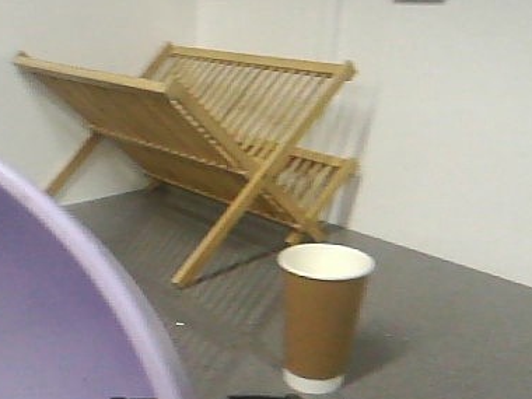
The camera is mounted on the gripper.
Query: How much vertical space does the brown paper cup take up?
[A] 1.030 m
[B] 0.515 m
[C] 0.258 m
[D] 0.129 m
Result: D
